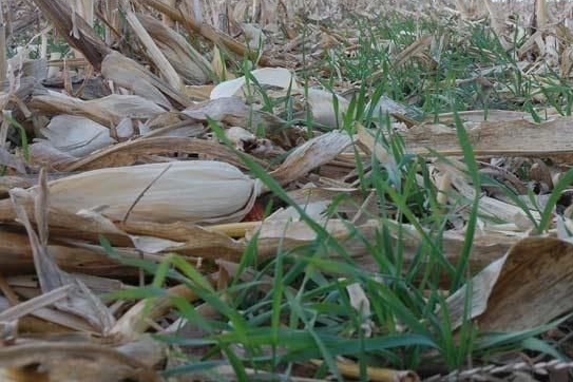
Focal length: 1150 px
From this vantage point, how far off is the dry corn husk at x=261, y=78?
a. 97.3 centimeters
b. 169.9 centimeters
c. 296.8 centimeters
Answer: b. 169.9 centimeters
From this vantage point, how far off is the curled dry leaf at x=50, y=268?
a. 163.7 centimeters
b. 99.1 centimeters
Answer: b. 99.1 centimeters
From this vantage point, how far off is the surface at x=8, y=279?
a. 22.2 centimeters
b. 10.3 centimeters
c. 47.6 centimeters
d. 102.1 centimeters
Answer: d. 102.1 centimeters
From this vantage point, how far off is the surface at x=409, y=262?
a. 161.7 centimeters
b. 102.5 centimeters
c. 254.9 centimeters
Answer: b. 102.5 centimeters
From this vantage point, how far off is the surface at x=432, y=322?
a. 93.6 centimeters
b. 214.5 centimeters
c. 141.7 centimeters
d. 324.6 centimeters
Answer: a. 93.6 centimeters
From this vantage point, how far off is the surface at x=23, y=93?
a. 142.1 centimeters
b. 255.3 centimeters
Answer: a. 142.1 centimeters
